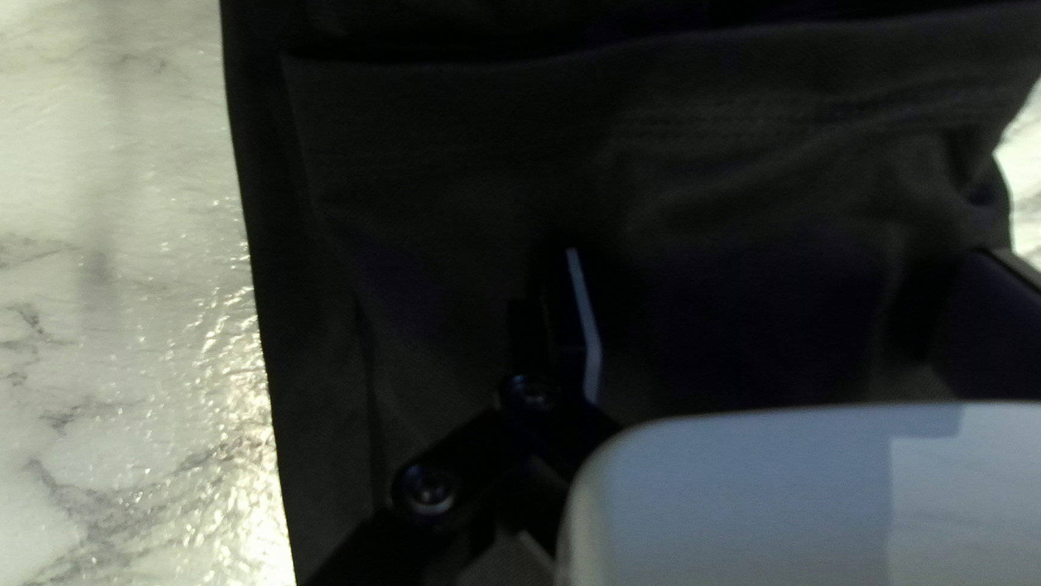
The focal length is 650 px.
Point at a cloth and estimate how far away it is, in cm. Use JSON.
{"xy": [731, 117], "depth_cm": 14.5}
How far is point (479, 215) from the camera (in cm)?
15.8
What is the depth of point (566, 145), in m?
0.15
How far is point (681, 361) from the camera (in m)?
0.16
